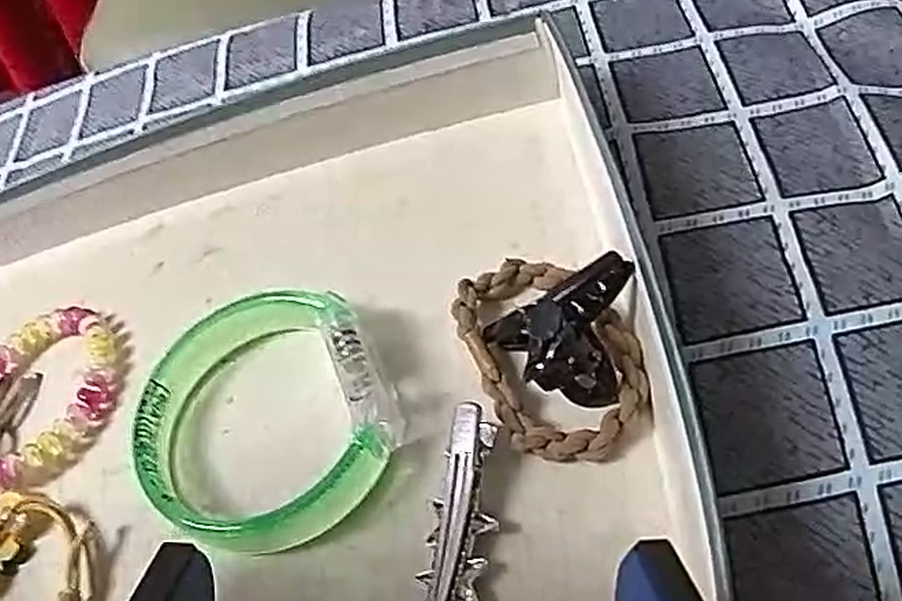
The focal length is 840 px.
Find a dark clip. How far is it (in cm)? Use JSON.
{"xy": [558, 344], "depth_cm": 19.6}
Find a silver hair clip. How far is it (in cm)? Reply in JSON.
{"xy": [451, 578], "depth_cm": 18.7}
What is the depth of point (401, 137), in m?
0.285
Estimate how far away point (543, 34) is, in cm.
25.3
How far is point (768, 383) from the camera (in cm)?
19.7
